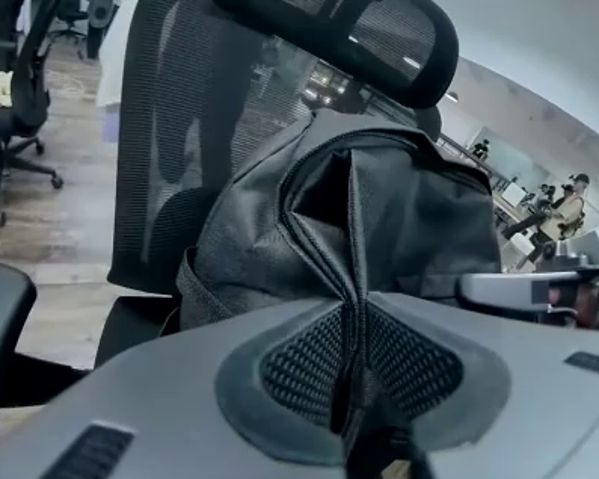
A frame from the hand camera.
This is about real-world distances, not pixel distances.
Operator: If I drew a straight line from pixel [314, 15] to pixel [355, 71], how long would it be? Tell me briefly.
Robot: ~10.4 cm
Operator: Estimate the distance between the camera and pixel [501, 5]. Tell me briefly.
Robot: It's about 115.7 cm away.
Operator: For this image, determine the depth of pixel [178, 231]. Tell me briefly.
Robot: 36.7 cm from the camera.
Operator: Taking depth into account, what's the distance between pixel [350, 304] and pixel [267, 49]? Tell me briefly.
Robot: About 32.3 cm, straight-line.
